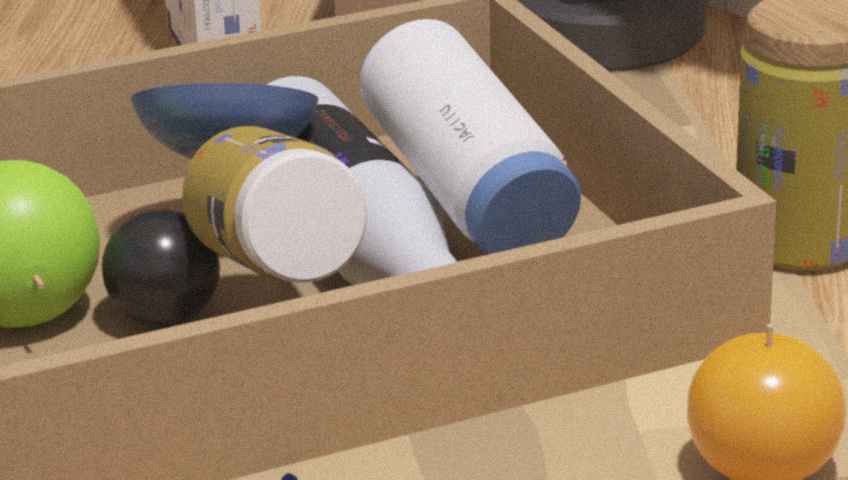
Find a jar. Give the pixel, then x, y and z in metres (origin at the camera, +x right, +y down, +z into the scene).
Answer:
[274, 204], at (-0.065, -0.016, 1.031)

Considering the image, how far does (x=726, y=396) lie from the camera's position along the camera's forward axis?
0.98 m

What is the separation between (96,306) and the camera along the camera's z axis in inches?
45.48

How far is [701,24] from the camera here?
4.674ft

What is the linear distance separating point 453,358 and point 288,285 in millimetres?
154

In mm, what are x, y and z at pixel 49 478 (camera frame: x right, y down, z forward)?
(-156, 100, 983)

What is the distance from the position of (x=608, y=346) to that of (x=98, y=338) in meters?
0.25

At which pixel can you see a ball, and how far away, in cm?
[159,268], 110.1 cm

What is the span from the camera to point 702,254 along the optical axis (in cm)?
107.4

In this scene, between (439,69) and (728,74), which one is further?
(728,74)

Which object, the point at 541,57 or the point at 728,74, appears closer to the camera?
the point at 541,57

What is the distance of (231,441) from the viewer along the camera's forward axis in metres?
1.01

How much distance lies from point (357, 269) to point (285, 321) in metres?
0.14

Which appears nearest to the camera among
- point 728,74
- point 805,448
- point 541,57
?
point 805,448

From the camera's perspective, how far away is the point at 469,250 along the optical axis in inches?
47.13

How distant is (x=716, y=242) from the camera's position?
1.07 meters

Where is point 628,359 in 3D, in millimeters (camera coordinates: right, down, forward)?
(94, 55, 1082)

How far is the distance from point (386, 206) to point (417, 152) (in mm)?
34

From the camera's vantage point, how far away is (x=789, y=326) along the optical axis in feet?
3.69
